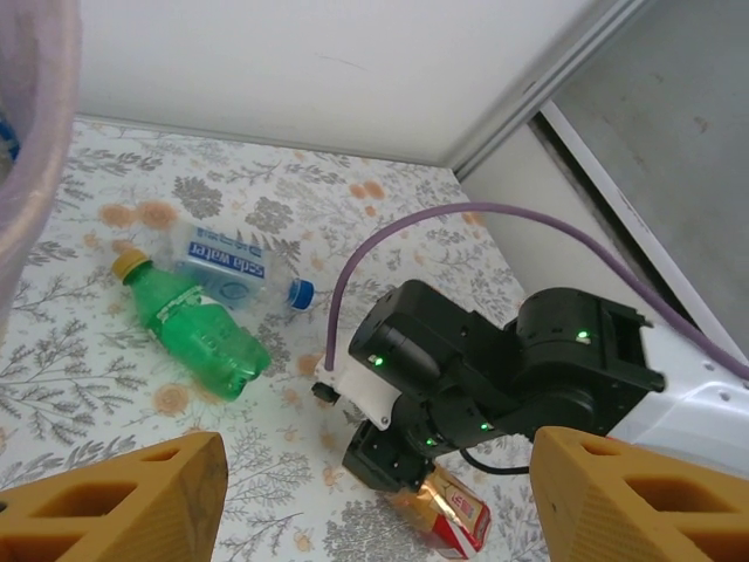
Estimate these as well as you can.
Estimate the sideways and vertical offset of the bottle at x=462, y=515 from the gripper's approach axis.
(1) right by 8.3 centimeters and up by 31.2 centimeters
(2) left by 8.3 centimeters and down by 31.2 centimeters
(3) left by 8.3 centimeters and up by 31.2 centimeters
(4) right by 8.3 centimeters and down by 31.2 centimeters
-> (4) right by 8.3 centimeters and down by 31.2 centimeters
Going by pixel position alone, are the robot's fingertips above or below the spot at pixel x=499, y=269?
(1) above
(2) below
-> (2) below
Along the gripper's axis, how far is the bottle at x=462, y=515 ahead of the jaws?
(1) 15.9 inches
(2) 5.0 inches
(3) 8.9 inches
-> (3) 8.9 inches
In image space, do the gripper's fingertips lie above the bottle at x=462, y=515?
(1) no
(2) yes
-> (2) yes
